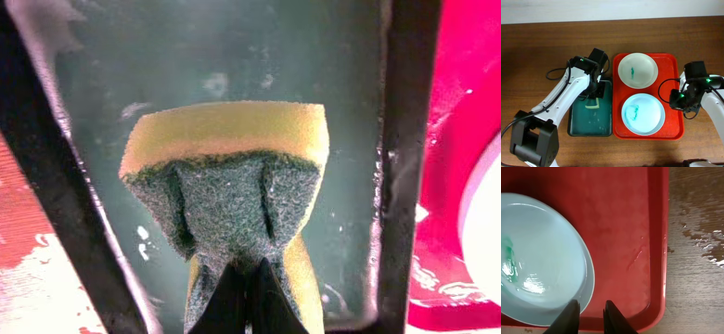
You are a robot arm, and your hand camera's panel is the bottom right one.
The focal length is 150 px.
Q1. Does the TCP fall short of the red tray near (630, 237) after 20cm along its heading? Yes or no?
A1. no

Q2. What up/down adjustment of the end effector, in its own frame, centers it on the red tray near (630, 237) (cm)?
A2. up by 1.3cm

